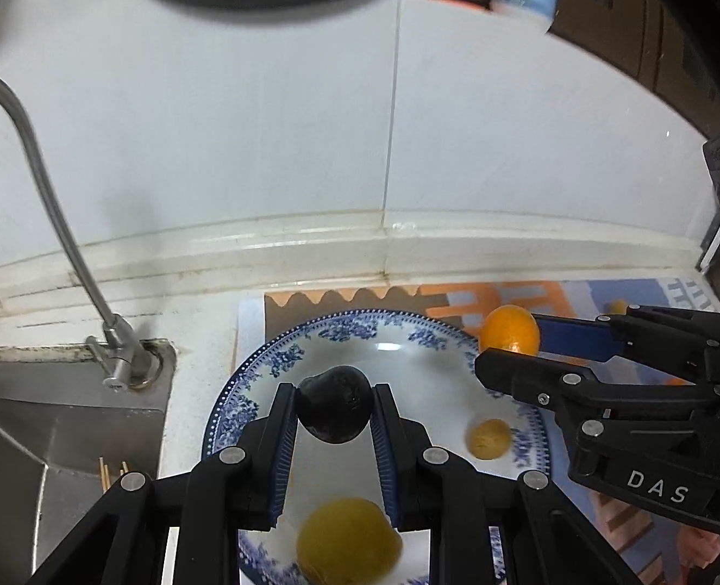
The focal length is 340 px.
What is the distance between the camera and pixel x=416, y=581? about 12.5 cm
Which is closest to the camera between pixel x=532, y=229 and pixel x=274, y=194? pixel x=274, y=194
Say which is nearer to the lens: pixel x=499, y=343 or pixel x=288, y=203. pixel x=499, y=343
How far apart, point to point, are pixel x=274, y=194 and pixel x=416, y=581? about 28.5 cm
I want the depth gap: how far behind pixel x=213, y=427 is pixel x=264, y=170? about 6.2 cm
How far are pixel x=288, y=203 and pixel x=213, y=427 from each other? about 18.2 cm
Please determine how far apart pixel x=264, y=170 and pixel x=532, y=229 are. about 27.6 cm
